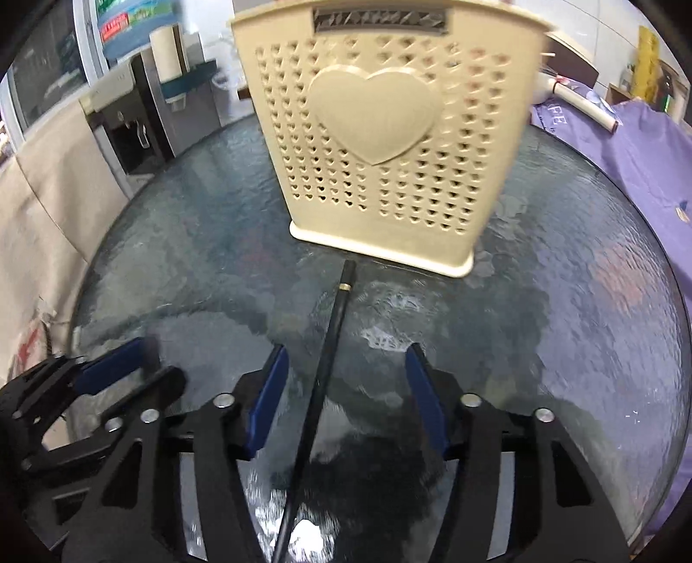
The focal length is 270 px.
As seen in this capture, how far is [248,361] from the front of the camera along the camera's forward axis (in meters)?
0.140

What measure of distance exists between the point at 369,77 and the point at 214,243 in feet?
0.572

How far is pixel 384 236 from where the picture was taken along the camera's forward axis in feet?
0.532

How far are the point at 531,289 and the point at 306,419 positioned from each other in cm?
16.7

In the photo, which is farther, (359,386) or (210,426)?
(359,386)

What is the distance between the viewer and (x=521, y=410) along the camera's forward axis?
11.0 cm

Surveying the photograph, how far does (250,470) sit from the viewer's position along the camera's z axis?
0.104 meters

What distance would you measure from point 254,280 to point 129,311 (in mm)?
120

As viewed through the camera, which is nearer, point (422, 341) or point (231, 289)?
point (422, 341)

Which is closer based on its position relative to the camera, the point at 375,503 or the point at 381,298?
the point at 375,503

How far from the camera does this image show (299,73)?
0.303ft

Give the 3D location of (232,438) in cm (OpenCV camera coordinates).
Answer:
(-3.4, 4.7, 6.3)

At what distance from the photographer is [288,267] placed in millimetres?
179

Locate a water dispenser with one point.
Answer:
(142, 108)

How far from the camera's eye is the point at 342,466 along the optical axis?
10.5 cm

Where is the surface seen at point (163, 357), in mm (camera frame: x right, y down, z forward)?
(-122, 52, 142)

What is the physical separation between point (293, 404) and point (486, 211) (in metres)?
0.141

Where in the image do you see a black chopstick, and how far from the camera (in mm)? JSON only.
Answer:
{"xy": [324, 368], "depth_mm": 136}

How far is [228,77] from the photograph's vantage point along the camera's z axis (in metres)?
0.580
